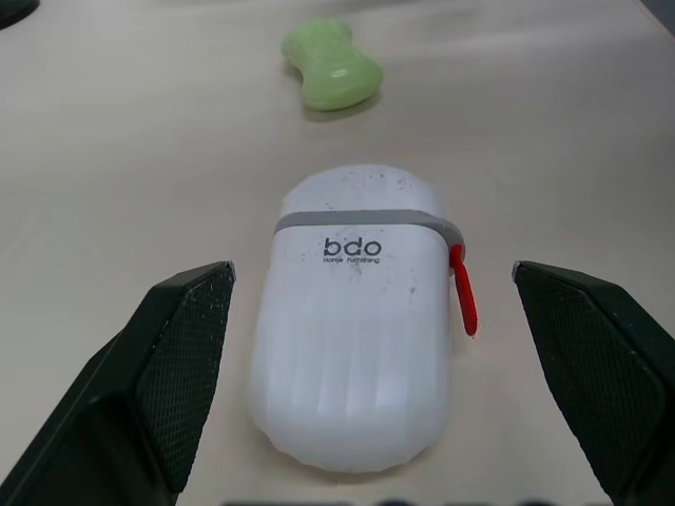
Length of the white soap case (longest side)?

~10.7 cm

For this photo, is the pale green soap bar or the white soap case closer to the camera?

the white soap case

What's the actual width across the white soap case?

~6.0 cm

